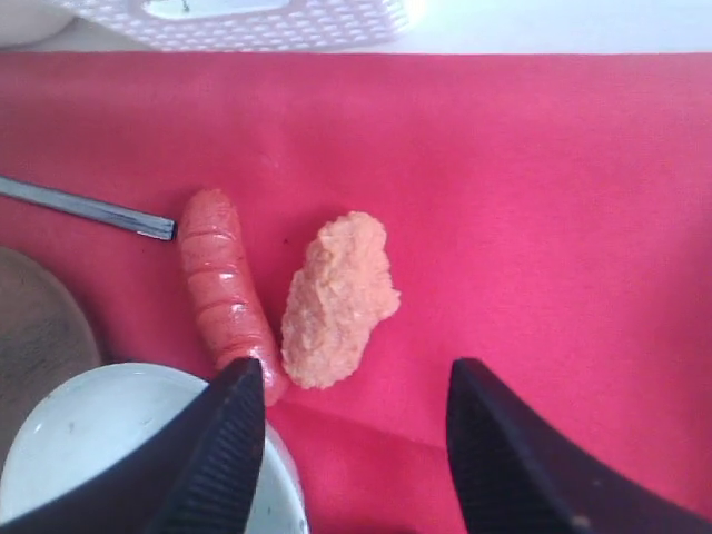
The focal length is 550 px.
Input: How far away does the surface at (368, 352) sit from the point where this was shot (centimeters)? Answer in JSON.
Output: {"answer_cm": 22.8}
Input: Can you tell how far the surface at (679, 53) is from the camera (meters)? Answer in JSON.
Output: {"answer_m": 0.198}
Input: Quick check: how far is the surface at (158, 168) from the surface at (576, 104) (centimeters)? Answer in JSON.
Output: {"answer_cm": 18.2}
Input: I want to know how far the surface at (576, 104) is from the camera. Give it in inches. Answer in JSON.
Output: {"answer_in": 8.1}
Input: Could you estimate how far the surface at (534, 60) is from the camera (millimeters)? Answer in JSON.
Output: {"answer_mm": 213}
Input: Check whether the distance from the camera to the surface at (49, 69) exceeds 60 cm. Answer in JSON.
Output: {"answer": false}
